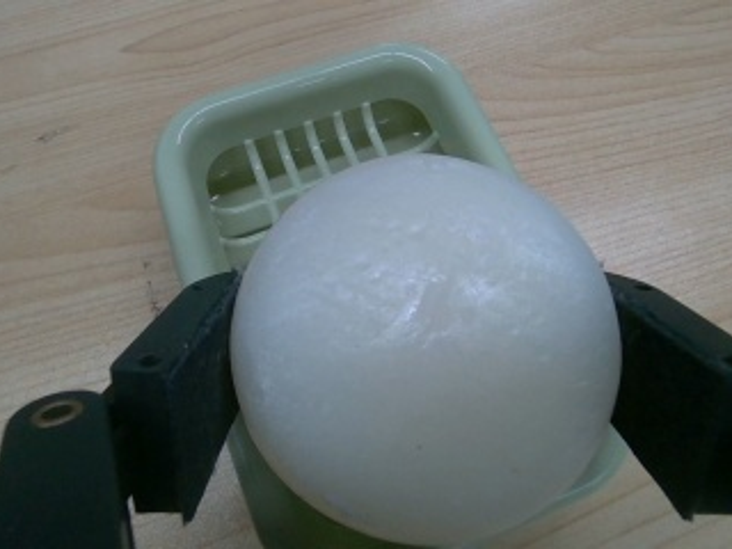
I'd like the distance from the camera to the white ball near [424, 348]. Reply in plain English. It's 68 mm away.
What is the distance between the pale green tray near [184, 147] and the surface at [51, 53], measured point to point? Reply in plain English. roughly 89 mm
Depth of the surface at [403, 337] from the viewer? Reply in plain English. About 68 mm from the camera.
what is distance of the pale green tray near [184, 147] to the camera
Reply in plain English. Looks like 124 mm.
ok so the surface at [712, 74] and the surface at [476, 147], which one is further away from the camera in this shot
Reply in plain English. The more distant is the surface at [712, 74].
